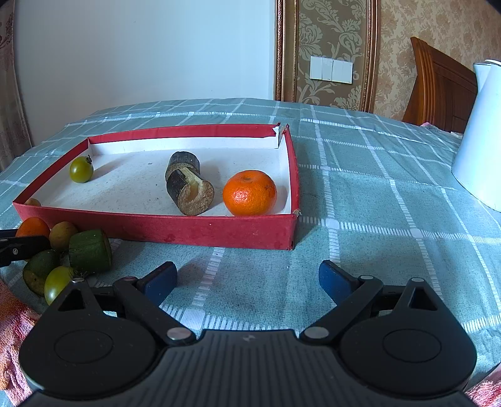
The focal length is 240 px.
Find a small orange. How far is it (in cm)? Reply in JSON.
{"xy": [249, 194], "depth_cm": 18.5}
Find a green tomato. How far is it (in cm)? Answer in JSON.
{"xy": [80, 168], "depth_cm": 23.9}
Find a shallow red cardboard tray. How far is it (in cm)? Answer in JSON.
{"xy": [227, 231], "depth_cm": 16.1}
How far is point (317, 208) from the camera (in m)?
0.214
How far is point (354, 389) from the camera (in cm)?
3.5
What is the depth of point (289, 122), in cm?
42.6
